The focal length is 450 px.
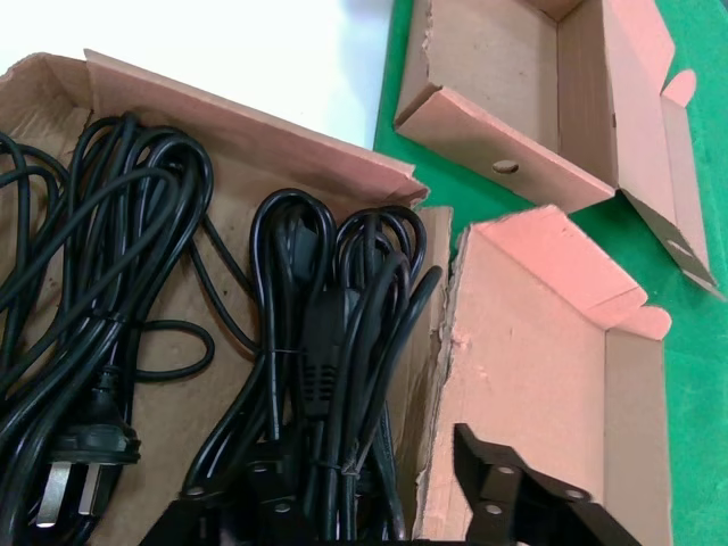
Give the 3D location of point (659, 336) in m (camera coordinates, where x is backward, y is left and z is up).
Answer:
(-0.367, -0.243, -0.051)

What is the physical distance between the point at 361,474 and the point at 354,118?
0.233m

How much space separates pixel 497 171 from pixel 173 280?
0.244 meters

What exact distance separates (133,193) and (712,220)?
1.928 ft

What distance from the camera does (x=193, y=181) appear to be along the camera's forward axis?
220mm

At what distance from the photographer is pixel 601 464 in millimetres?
322

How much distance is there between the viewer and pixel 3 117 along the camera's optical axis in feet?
0.643

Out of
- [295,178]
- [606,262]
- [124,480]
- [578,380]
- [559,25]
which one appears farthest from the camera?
[559,25]

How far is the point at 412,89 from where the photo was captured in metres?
0.298

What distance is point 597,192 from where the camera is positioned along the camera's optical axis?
0.343 meters

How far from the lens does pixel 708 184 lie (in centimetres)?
52.6

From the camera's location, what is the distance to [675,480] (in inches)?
14.11

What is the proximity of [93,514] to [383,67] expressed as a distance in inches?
12.97

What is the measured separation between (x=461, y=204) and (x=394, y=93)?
3.79 inches

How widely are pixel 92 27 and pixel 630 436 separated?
451mm

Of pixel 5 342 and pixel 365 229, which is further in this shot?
pixel 365 229

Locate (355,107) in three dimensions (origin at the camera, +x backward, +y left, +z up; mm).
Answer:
(-321, 8, 121)

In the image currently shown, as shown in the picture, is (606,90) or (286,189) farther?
(606,90)

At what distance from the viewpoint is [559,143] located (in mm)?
411

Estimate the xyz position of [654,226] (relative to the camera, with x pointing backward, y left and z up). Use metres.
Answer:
(-0.376, -0.246, 0.041)

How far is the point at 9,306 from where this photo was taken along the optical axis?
0.184m

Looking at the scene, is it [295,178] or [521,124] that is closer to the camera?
[295,178]

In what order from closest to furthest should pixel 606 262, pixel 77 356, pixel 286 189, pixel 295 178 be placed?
pixel 77 356, pixel 286 189, pixel 295 178, pixel 606 262
